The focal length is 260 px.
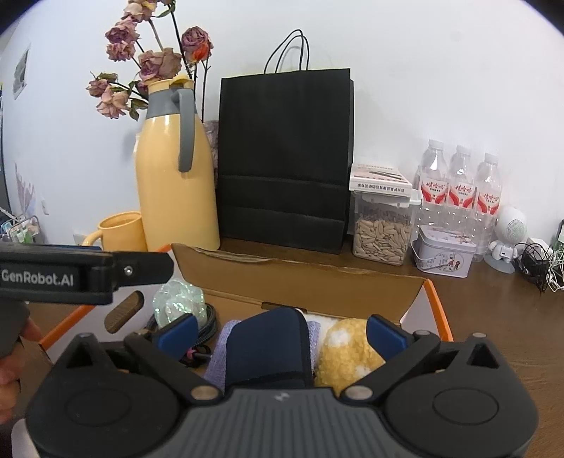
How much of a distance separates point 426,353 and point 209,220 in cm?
41.3

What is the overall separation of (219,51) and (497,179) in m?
0.676

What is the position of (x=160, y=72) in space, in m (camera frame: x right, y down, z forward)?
(-0.215, -0.319, 0.342)

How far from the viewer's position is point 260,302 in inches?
13.06

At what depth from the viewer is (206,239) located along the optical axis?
440 mm

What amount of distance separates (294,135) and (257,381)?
38.5cm

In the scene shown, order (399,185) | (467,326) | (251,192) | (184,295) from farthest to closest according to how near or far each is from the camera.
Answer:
(251,192) → (399,185) → (467,326) → (184,295)

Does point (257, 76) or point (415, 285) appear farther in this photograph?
point (257, 76)

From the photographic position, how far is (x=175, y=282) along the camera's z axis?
258mm

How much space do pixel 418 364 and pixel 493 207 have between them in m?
0.506

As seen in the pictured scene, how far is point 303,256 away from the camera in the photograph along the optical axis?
468mm

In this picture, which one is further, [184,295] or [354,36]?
[354,36]

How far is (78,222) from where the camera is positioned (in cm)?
92.0

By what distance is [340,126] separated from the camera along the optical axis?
0.379m

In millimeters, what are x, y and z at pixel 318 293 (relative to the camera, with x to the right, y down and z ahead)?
(42, 48, 303)

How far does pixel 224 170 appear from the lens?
0.488m

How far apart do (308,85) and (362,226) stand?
258 millimetres

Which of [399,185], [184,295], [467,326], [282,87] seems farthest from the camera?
[282,87]

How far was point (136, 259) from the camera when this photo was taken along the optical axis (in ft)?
0.390

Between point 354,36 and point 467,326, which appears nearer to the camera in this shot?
point 467,326

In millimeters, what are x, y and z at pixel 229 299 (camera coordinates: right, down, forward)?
(-70, 62, 340)

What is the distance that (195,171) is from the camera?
377mm

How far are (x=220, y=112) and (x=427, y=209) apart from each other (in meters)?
0.439
